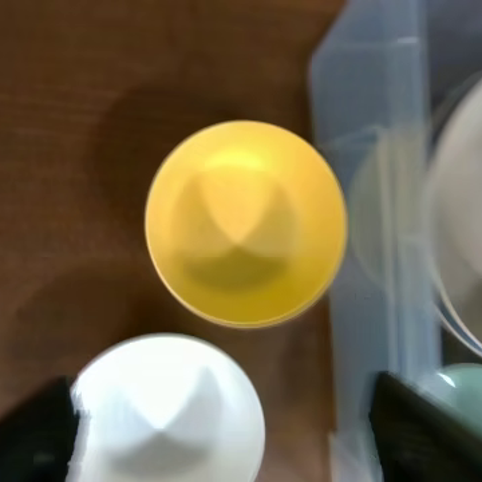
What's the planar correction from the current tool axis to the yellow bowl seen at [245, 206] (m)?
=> Move 0.012 metres right and 0.038 metres down.
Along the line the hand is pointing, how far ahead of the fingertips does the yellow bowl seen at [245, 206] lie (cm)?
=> Close to 21.0 centimetres.
